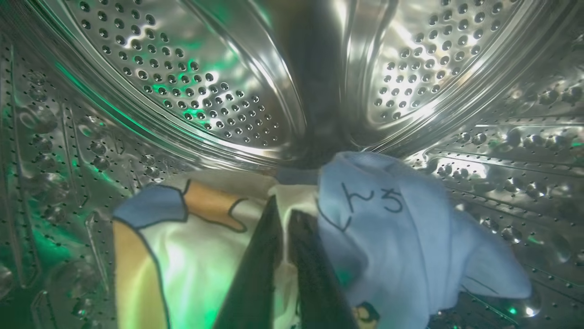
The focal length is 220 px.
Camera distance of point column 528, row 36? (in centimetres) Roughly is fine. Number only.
18
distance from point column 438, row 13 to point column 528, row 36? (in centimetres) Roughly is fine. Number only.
8
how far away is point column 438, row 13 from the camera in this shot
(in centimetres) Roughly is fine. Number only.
20
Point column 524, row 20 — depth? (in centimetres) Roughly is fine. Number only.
18
